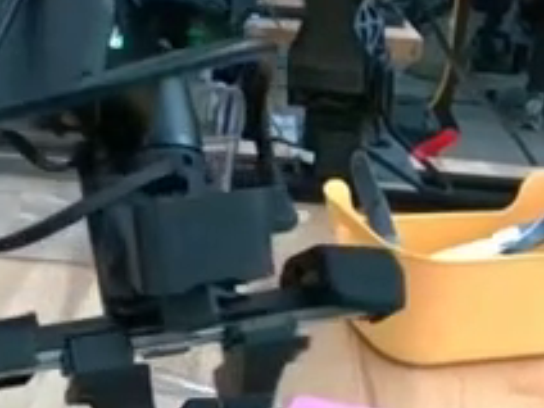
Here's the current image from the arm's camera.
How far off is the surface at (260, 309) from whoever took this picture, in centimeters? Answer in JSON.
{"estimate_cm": 32.0}

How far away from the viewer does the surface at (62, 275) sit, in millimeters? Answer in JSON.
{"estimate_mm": 579}

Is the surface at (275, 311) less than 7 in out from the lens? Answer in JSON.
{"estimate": false}

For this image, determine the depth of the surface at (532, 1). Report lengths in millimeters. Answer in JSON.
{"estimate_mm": 3729}

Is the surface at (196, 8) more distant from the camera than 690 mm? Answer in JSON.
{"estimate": false}

